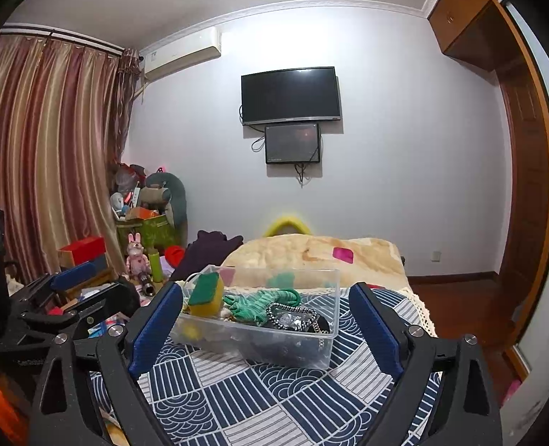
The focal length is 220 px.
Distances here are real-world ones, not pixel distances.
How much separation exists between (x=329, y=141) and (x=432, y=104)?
37.93 inches

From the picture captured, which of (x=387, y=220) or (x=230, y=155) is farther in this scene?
(x=230, y=155)

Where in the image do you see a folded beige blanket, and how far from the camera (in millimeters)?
(324, 254), 833 millimeters

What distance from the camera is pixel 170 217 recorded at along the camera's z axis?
1.677m

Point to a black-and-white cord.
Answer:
(288, 311)

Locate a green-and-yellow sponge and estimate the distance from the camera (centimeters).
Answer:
(206,293), 27.1 centimeters

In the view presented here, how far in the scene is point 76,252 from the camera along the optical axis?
747 millimetres

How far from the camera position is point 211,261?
871 millimetres

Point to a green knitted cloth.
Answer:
[263, 302]

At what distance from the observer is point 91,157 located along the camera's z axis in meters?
1.303

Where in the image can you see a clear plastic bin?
(333, 300)

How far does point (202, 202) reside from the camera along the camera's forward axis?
5.971 feet

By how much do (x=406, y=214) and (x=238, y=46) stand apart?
195.5 cm

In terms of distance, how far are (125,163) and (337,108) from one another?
80.41 inches

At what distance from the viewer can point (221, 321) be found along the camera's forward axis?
0.838 ft

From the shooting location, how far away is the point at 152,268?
102.1 centimetres

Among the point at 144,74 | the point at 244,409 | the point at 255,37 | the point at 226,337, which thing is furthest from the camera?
the point at 144,74

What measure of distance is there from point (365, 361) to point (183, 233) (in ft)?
6.194

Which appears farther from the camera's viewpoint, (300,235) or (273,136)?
(273,136)

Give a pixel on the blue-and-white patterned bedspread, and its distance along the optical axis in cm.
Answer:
(263,393), 20.7 cm

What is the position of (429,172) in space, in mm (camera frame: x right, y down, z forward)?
(1198, -393, 1356)

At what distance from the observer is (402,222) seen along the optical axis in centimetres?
149.6

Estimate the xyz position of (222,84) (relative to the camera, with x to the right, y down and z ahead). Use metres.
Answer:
(-0.424, -1.167, 1.552)
